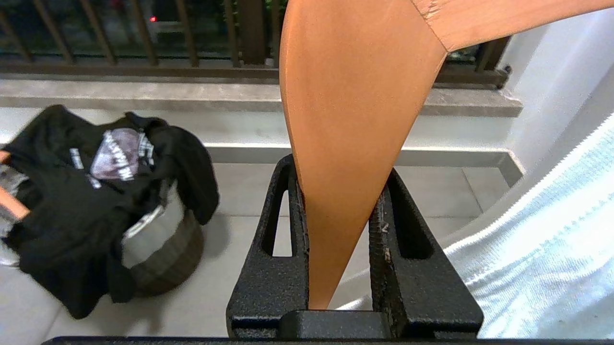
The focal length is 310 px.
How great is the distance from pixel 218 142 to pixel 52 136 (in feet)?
1.51

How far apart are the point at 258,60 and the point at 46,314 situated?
0.87 meters

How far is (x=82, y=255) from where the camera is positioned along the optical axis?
0.50m

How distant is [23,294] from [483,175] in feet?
4.59

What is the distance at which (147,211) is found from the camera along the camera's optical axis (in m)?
0.55

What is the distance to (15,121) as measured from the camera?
3.286 feet

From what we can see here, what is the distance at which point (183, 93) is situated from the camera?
93.4 cm

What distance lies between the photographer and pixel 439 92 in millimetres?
954

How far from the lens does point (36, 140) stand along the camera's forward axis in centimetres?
65.9

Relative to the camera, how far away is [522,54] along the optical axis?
2.900 feet

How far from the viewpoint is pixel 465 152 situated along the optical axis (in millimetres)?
1072

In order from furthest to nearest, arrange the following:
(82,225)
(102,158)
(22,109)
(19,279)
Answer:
1. (22,109)
2. (19,279)
3. (102,158)
4. (82,225)

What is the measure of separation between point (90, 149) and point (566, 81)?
1.22 m

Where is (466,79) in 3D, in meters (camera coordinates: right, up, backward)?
(0.482, 0.286, -0.950)

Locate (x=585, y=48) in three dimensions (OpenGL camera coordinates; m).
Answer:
(0.706, 0.318, -0.795)

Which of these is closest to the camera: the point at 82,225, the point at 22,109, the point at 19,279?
the point at 82,225

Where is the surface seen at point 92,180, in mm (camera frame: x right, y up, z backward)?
(-434, -16, -616)

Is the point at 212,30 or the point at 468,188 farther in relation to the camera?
the point at 468,188

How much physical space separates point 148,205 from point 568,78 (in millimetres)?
1078

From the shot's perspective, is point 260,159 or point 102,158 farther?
point 260,159

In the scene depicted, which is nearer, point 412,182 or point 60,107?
point 60,107

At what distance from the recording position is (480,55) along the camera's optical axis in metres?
0.95

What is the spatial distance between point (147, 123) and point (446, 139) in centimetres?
89.8
